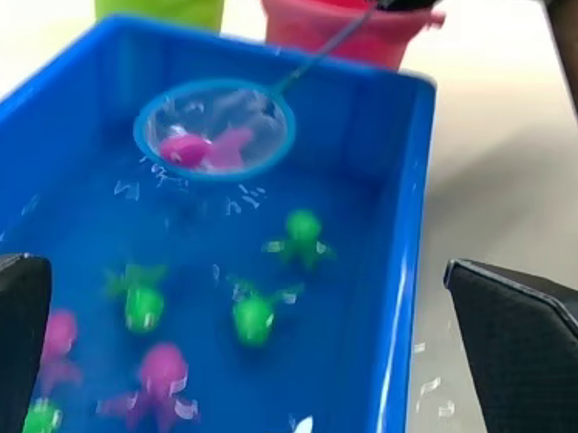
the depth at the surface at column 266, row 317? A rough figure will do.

26 centimeters

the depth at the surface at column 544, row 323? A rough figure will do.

8 centimeters

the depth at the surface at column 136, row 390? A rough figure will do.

23 centimeters

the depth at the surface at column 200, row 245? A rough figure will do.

31 centimeters

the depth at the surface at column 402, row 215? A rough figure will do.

25 centimeters

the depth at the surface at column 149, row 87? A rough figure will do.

37 centimeters

